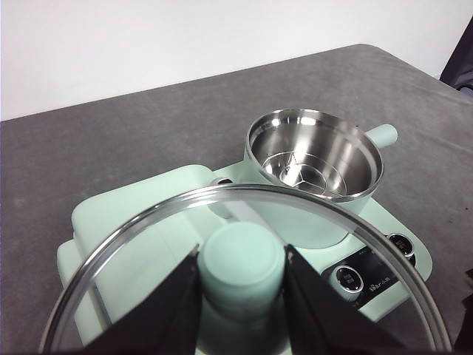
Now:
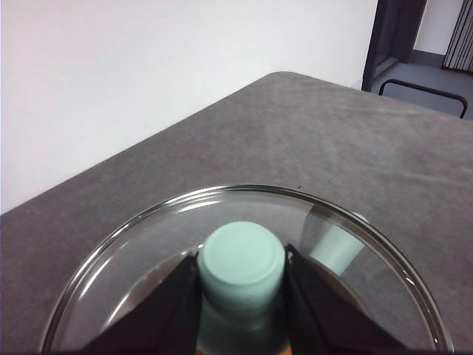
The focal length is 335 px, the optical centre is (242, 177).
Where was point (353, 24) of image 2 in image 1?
[446, 21]
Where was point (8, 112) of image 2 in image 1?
[183, 19]
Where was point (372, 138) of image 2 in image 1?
[425, 110]
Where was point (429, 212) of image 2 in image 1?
[446, 165]
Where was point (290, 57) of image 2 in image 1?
[380, 34]
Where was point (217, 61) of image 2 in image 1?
[321, 21]
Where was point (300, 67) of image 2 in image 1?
[385, 46]
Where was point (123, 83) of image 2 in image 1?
[253, 19]
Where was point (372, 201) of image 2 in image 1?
[407, 148]
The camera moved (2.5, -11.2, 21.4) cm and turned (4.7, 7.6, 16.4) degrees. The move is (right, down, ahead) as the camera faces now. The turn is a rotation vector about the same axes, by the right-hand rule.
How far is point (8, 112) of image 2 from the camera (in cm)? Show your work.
In image 1: (183, 19)
Lens distortion: small
With the camera's turn undone = (183, 19) rotated by (-4.7, -7.6, -16.4) degrees = (100, 75)
Shift in x = 100 - 8 = 92 px
Pixels from centre = 100 - 242 = -142 px
Depth = (focal length × move right - pixels from centre × move ahead) / shift = (335 × 2.5 - (-142) × 21.4) / 92 = (837.5 - (-3038.8)) / 92 = 3876.3 / 92 = 42.1 cm
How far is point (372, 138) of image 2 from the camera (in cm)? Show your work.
In image 1: (425, 110)
Lens distortion: small
With the camera's turn undone = (425, 110) rotated by (-4.7, -7.6, -16.4) degrees = (349, 102)
Shift in y = 102 - 138 = -36 px
Pixels from centre = 102 - 177 = -75 px
Depth = (focal length × move down - pixels from centre × move ahead) / shift = (335 × (-11.2) - (-75) × 21.4) / (-36) = (-3752 - (-1605)) / (-36) = -2147 / (-36) = 59.6 cm
